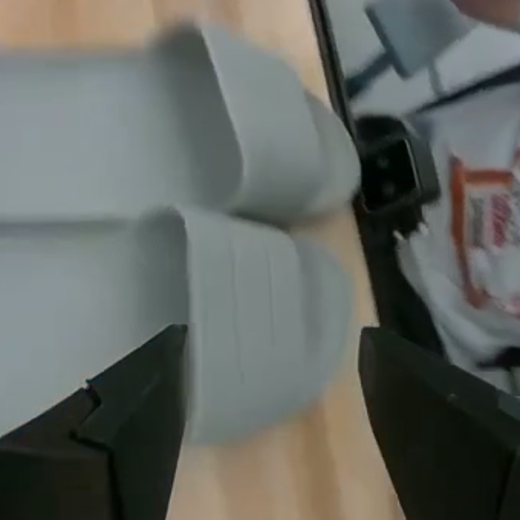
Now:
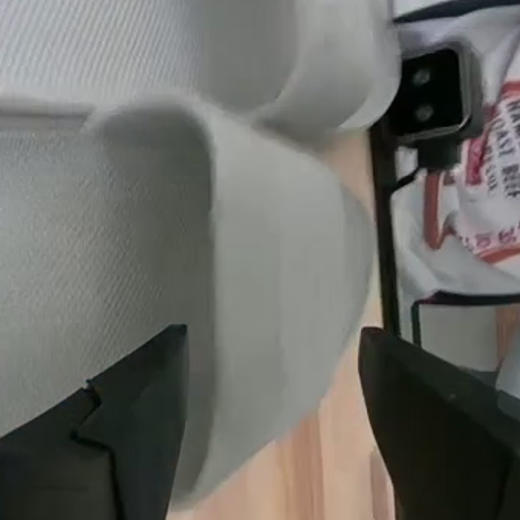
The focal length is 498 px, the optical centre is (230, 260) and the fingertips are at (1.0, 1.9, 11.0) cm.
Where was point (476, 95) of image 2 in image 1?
[425, 168]
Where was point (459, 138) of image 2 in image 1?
[418, 206]
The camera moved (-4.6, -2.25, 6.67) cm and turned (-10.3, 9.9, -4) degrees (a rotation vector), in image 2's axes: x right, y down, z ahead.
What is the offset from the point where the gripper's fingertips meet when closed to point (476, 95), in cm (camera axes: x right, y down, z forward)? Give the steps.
Match in image 1: (425, 168)
Lens distortion: small
Without the rotation = (425, 168) rotated by (10.3, -9.9, 4) degrees = (347, 90)
Disparity in x = 347 - 476 = -129 px
Pixels from centre = 347 - 230 = 117 px
Depth = (focal length * move right - pixels from centre * move ahead) / disparity = (498 * (-4.6) - 117 * 6.67) / (-129) = (-2290.8 - 780.39) / (-129) = -3071.19 / (-129) = 23.8 cm
Right of the camera ~ 11.9 cm
Down from the camera ~ -8.0 cm
Offset = (right, down, depth) - fingertips = (11.9, -8.0, 23.8) - (1.0, 1.9, 11.0) = (10.9, -9.9, 12.8) cm
Between the fingers? no
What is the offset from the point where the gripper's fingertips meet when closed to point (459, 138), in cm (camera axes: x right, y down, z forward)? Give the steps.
Match in image 1: (418, 206)
Lens distortion: small
Without the rotation = (418, 206) rotated by (10.3, -9.9, 4) degrees = (336, 128)
Disparity in x = 336 - 459 = -123 px
Pixels from centre = 336 - 230 = 106 px
Depth = (focal length * move right - pixels from centre * move ahead) / disparity = (498 * (-4.6) - 106 * 6.67) / (-123) = (-2290.8 - 707.02) / (-123) = -2997.82 / (-123) = 24.4 cm
Right of the camera = (x - centre x) * depth / focal length = (459 - 230) * 24.4 / 498 = 11.2 cm
Down from the camera = (y - centre y) * depth / focal length = (138 - 260) * 24.4 / 498 = -6.0 cm
Offset = (right, down, depth) - fingertips = (11.2, -6.0, 24.4) - (1.0, 1.9, 11.0) = (10.2, -7.9, 13.4) cm
Between the fingers? no
